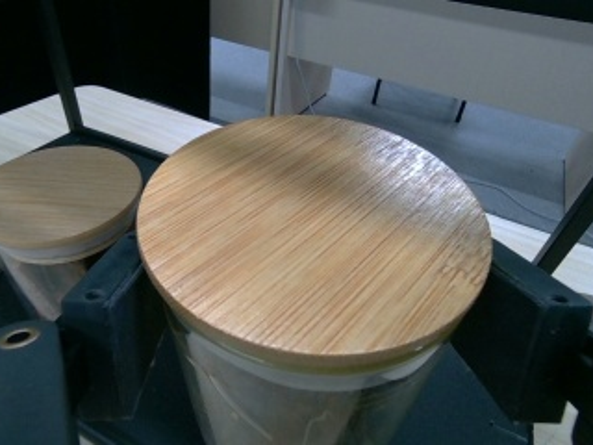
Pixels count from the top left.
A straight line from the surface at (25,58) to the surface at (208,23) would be 56.7 cm long.
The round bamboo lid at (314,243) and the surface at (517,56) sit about 145.9 cm from each other.
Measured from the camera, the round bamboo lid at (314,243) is 6.6 cm away.
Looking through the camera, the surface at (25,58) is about 83.7 cm away.
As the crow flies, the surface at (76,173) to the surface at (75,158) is 1.2 cm.
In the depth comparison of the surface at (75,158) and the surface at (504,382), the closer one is the surface at (504,382).
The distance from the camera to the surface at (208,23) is 122.5 cm.
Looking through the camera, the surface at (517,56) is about 126.4 cm away.
